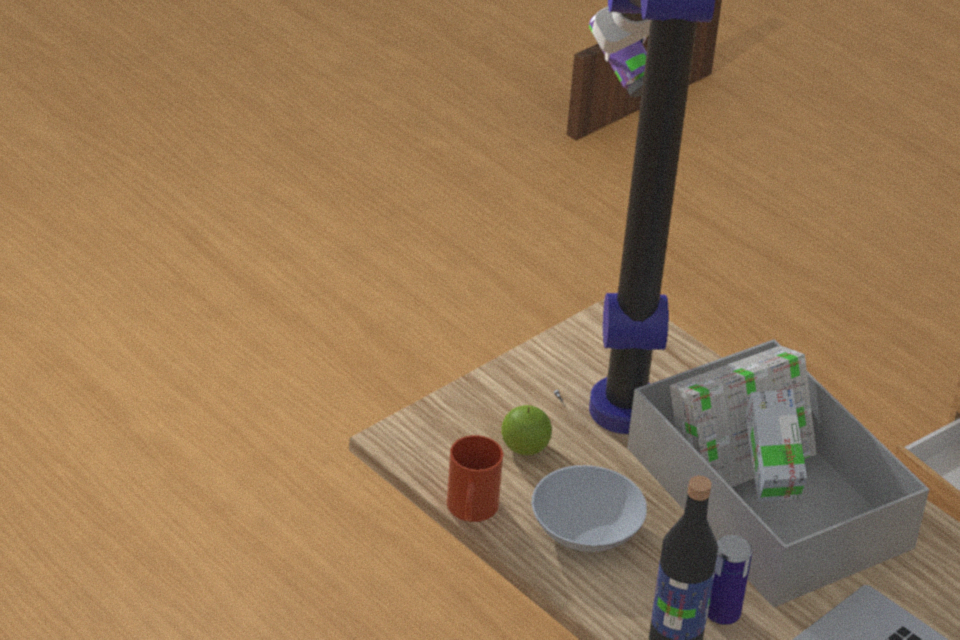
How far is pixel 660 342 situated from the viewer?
3.589m

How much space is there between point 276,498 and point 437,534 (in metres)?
0.335

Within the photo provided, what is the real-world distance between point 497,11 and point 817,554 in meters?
3.111

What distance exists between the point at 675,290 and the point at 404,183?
28.24 inches

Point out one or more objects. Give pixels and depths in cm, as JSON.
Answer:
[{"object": "box", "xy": [775, 445], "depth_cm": 345.0}]

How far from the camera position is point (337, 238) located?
5464 millimetres

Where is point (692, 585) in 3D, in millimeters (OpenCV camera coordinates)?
(288, 360, 3239)

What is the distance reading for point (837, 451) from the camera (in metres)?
3.630

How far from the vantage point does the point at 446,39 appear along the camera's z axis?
20.149 ft

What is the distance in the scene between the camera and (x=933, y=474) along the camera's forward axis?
14.551 feet

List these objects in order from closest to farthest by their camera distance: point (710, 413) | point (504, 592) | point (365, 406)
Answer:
point (710, 413) < point (504, 592) < point (365, 406)

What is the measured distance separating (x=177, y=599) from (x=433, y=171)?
1510mm

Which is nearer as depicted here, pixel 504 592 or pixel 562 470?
pixel 562 470

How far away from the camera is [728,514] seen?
345.5 centimetres

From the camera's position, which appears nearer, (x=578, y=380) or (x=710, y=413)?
(x=710, y=413)

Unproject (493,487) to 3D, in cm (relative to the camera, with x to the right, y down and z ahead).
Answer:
(2.0, 24.5, 349.2)

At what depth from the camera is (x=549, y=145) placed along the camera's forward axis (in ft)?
19.030

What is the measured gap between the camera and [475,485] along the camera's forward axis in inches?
136.80
